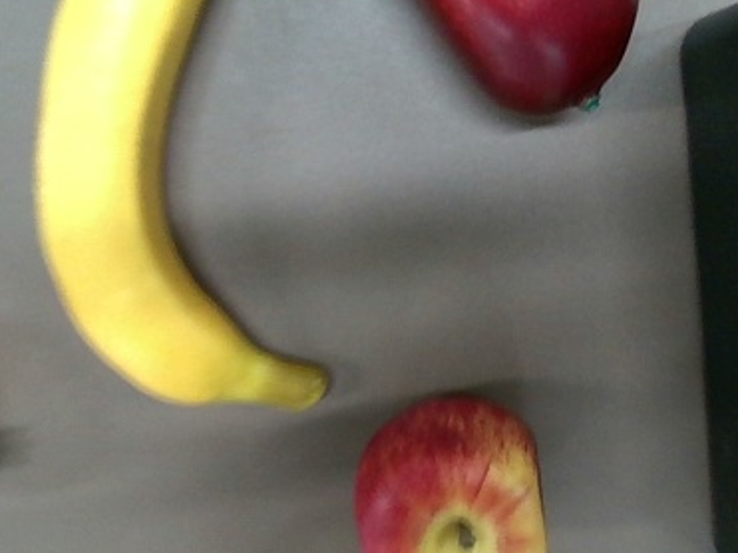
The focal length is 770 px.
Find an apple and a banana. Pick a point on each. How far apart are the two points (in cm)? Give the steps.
Apple: at (450, 506), depth ~ 24.2 cm
Banana: at (126, 144), depth ~ 23.3 cm
Difference in the image plane ~ 14.9 cm
Depth difference = 24.2 - 23.3 = 0.9 cm
Straight-line distance = sqrt(difference in the image plane**2 + depth difference**2) = sqrt(14.9**2 + 0.9**2) = 14.9 cm
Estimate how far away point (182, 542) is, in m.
0.31
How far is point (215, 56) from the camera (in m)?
0.26
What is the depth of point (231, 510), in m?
0.31
